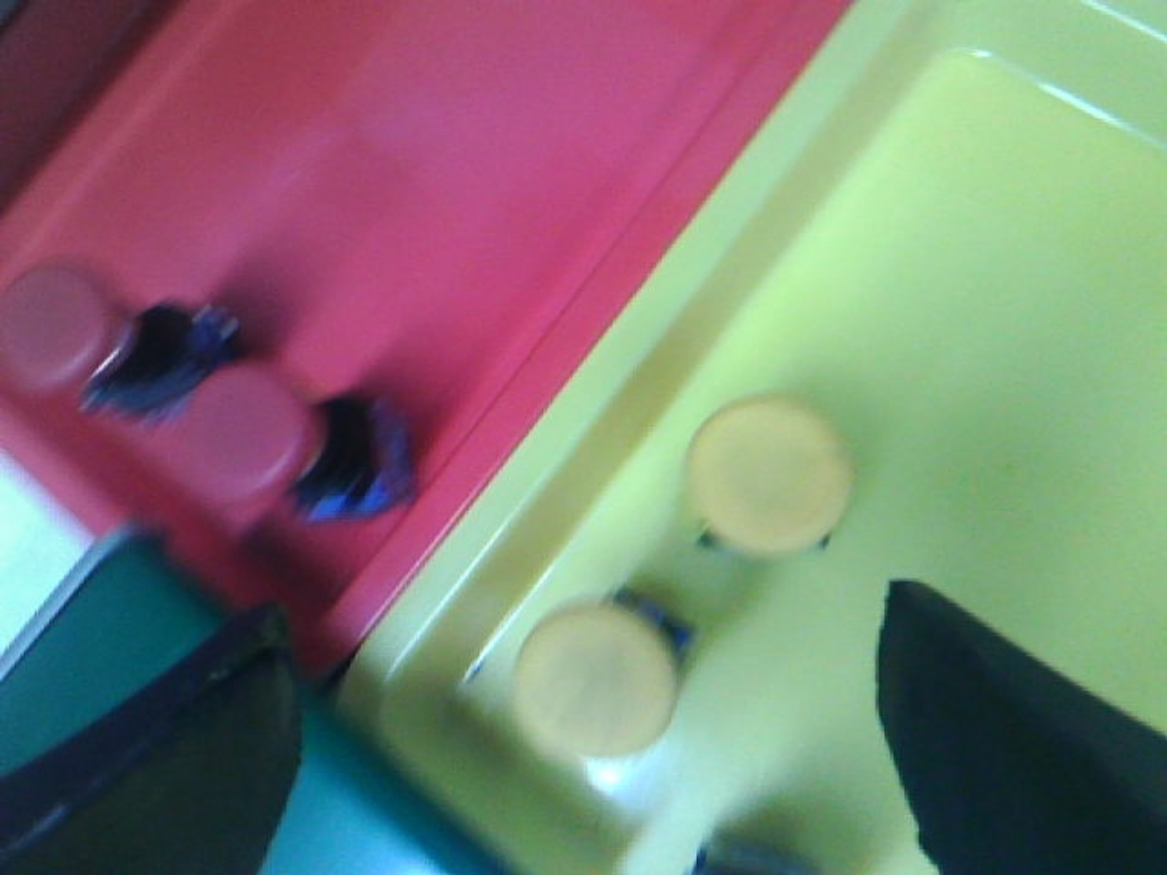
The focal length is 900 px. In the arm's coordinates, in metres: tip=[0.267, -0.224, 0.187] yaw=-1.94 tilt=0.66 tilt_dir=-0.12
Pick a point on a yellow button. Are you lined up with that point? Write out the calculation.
Yellow button: at (768, 469)
Going straight down, the gripper lands at: (678, 666)
Offset right in the picture ≈ 0.023 m
Offset up in the picture ≈ 0.043 m
Picture right, in the arm's axes = (cos(yaw), sin(yaw)) = (cos(-1.94), sin(-1.94)) = (-0.361, -0.933)
Picture up, in the arm's axes = (-sin(yaw), cos(yaw)) = (0.933, -0.361)
Move = offset right × picture right + offset up × picture up = 0.023 × (-0.361, -0.933) + 0.043 × (0.933, -0.361) = (0.032, -0.037) m
Target = tip + move = (0.267, -0.224) + (0.032, -0.037) = (0.299, -0.261) m
Distance to move = √(0.032² + (-0.037)²) = 0.049 m
Lined up (within 0.02 m)? 0.049 ≥ 0.02, so no
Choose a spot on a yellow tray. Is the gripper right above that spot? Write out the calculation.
Yellow tray: at (925, 259)
Going straight down, the gripper lands at: (678, 666)
Offset right in the picture ≈ 0.078 m
Offset up in the picture ≈ 0.123 m
Picture right, in the arm's axes = (cos(yaw), sin(yaw)) = (cos(-1.94), sin(-1.94)) = (-0.361, -0.933)
Picture up, in the arm's axes = (-sin(yaw), cos(yaw)) = (0.933, -0.361)
Move = offset right × picture right + offset up × picture up = 0.078 × (-0.361, -0.933) + 0.123 × (0.933, -0.361) = (0.087, -0.117) m
Target = tip + move = (0.267, -0.224) + (0.087, -0.117) = (0.354, -0.341) m
Distance to move = √(0.087² + (-0.117)²) = 0.146 m
Lined up (within 0.02 m)? 0.146 ≥ 0.02, so no
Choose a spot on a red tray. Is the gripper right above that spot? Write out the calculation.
Red tray: at (427, 192)
Going straight down, the gripper lands at: (678, 666)
Offset right in the picture ≈ -0.088 m
Offset up in the picture ≈ 0.166 m
Picture right, in the arm's axes = (cos(yaw), sin(yaw)) = (cos(-1.94), sin(-1.94)) = (-0.361, -0.933)
Picture up, in the arm's axes = (-sin(yaw), cos(yaw)) = (0.933, -0.361)
Move = offset right × picture right + offset up × picture up = -0.088 × (-0.361, -0.933) + 0.166 × (0.933, -0.361) = (0.187, 0.022) m
Target = tip + move = (0.267, -0.224) + (0.187, 0.022) = (0.454, -0.202) m
Distance to move = √(0.187² + 0.022²) = 0.188 m
Lined up (within 0.02 m)? 0.188 ≥ 0.02, so no
